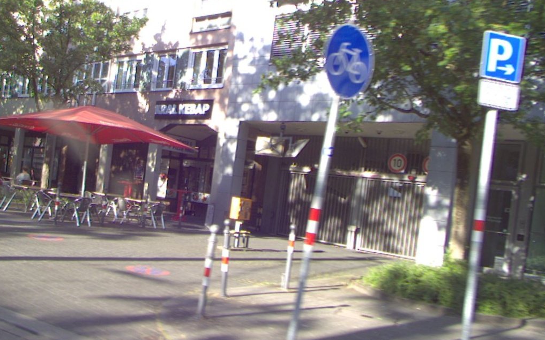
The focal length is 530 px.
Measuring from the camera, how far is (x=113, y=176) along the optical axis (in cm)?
2561

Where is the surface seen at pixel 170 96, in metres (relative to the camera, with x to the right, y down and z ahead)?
(-4.00, -2.77, 20.39)

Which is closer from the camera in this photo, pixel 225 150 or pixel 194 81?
pixel 225 150

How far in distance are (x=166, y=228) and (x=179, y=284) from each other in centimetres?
834

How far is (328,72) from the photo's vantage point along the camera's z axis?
4.40 meters

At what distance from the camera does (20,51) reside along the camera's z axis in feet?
51.9

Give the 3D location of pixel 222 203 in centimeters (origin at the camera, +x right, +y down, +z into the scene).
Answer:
(-173, 109, 1803)

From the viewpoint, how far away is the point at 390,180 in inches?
709

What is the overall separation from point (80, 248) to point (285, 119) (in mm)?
8757

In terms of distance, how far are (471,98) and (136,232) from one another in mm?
8768

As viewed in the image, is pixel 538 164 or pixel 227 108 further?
pixel 227 108

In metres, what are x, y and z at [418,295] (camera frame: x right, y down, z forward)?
(2.31, 1.97, 8.96)

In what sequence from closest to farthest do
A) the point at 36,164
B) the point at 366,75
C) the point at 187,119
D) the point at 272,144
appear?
the point at 366,75 → the point at 272,144 → the point at 187,119 → the point at 36,164

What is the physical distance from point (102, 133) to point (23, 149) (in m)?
11.8

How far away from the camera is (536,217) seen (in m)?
16.0

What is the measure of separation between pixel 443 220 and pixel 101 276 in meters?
9.35

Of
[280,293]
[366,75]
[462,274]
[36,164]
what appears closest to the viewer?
[366,75]

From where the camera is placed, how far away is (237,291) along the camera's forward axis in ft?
26.3

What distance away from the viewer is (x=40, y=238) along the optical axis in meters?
10.3

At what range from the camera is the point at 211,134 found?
22.1m

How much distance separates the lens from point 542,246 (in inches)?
672

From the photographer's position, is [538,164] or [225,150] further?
[225,150]

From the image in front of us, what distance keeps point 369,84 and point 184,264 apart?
247 inches
